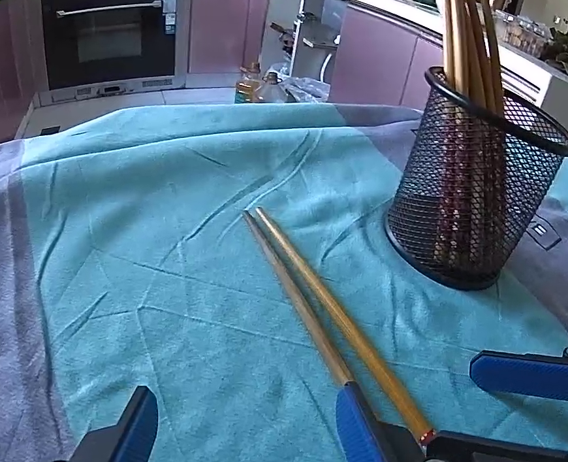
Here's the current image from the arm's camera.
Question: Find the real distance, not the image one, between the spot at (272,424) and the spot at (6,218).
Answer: Roughly 17.3 cm

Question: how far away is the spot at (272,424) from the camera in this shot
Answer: Roughly 13.3 cm

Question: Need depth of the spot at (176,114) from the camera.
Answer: Roughly 29.1 cm

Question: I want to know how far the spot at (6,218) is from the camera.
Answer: Roughly 18.1 cm

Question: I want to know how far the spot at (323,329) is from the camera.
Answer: Roughly 17.0 cm

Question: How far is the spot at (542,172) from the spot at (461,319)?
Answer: Roughly 8.6 cm

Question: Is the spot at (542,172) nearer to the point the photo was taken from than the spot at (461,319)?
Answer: Yes

